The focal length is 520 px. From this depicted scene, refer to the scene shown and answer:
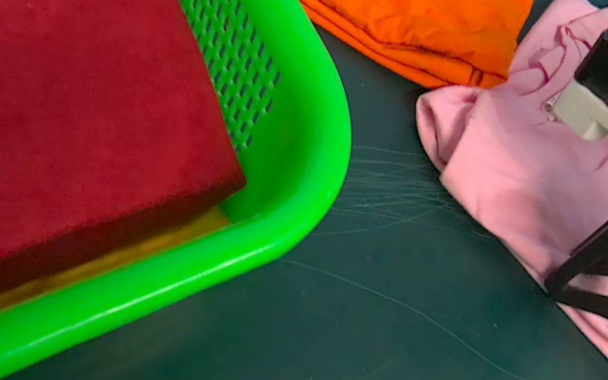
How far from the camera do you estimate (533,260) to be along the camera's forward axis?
0.313 metres

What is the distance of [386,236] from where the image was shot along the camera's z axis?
0.296 metres

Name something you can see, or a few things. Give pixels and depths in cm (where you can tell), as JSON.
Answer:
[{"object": "mustard yellow t-shirt", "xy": [194, 230]}, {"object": "basket", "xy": [71, 309], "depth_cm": 14.5}]

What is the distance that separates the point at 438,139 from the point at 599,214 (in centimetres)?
12.8

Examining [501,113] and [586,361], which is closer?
[586,361]

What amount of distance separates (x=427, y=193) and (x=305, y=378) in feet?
0.434

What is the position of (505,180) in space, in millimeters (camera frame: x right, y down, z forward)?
(128, -4, 321)

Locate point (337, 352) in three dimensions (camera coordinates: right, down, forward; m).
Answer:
(0.018, 0.079, 0.260)

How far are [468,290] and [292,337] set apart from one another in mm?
112

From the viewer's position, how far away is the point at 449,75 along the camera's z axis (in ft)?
1.149

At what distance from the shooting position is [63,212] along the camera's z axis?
21.6cm

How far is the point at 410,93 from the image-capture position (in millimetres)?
348

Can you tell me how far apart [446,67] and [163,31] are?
191 millimetres

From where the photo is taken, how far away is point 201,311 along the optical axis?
0.818ft

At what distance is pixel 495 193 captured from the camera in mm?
318

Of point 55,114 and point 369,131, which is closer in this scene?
point 55,114

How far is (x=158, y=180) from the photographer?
234 mm

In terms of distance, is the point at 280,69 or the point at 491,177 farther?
the point at 491,177
